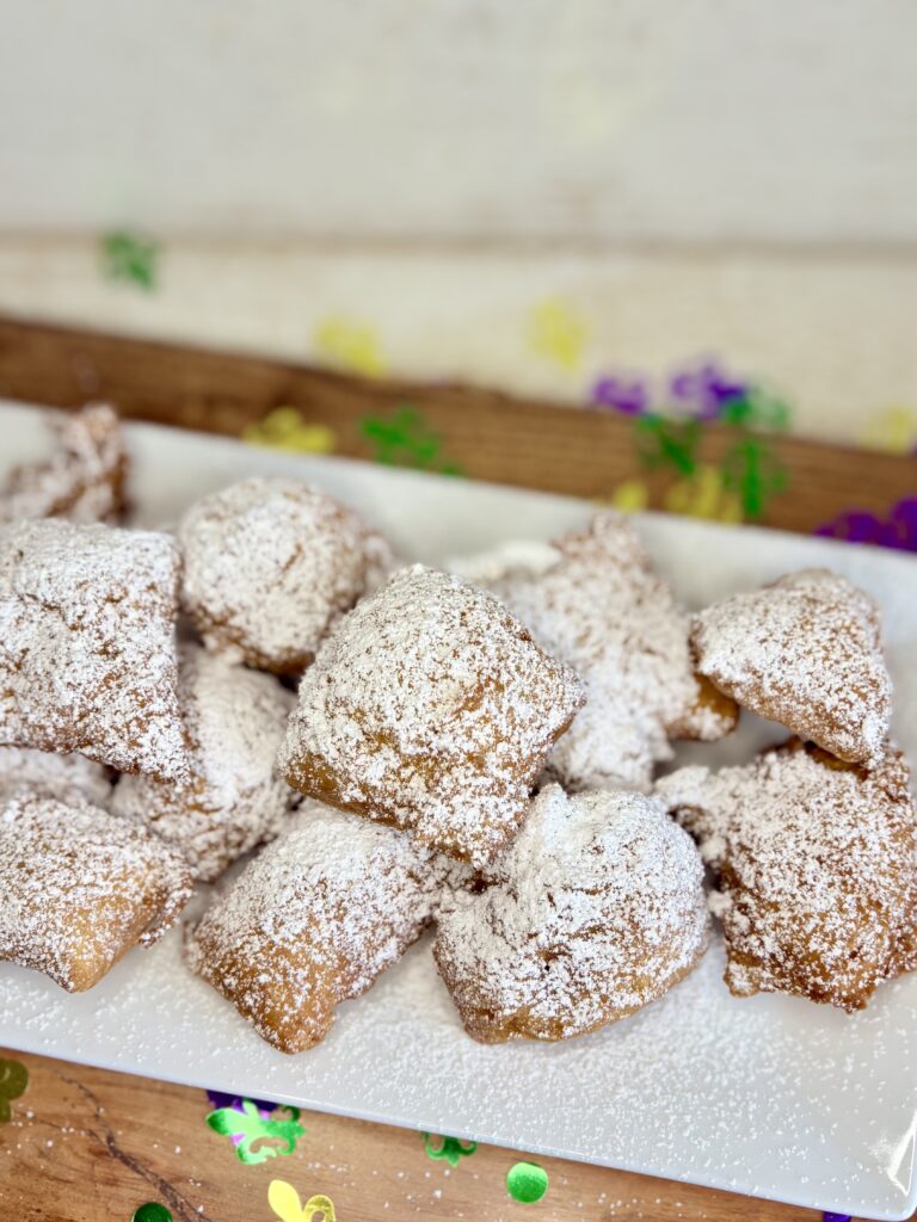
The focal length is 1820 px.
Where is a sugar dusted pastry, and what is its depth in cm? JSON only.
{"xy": [429, 714], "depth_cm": 33.5}
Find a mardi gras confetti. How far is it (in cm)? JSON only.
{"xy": [406, 440], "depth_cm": 43.1}
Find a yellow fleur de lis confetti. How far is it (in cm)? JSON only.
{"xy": [290, 433], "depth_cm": 43.3}
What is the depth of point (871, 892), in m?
0.345
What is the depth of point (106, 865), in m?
0.346
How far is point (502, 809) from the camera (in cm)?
33.8
